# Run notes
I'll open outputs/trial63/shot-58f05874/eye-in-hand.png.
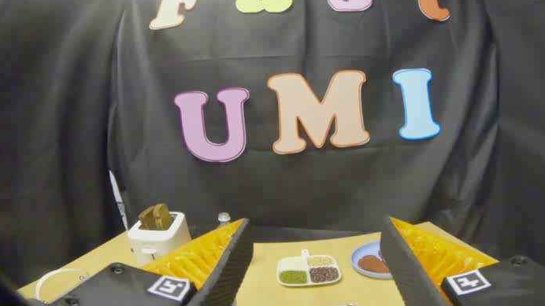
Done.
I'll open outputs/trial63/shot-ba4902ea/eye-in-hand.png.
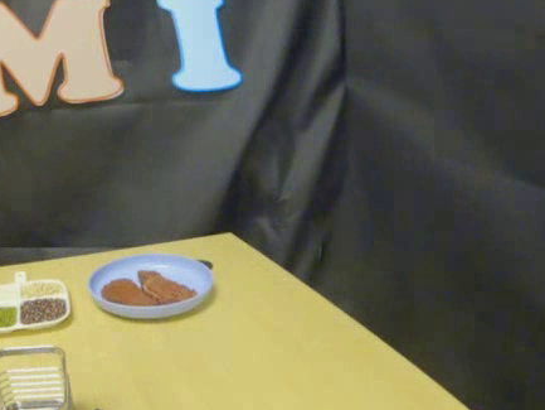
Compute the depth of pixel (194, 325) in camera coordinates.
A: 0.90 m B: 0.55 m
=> B: 0.55 m
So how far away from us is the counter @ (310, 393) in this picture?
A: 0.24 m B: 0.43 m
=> B: 0.43 m
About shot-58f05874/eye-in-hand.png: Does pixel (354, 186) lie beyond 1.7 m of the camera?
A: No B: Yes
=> A: No
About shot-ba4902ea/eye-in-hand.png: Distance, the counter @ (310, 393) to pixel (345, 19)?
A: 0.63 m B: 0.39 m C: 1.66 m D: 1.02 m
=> D: 1.02 m
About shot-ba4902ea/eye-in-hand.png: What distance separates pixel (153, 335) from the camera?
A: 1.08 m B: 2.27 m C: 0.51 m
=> C: 0.51 m
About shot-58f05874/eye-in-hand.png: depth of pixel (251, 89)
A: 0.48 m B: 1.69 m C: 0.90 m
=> C: 0.90 m
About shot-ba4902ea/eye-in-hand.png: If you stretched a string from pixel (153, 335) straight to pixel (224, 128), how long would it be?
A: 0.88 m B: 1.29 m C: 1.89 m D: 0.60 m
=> D: 0.60 m
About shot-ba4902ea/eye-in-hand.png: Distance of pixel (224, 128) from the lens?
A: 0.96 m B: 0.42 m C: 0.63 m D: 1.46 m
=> A: 0.96 m
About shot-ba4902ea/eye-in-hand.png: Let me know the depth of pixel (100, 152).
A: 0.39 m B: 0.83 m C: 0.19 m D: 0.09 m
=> B: 0.83 m
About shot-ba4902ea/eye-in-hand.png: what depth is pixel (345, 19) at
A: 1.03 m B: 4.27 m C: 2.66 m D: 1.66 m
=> A: 1.03 m
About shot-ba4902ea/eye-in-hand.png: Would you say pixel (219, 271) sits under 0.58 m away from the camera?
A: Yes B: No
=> B: No
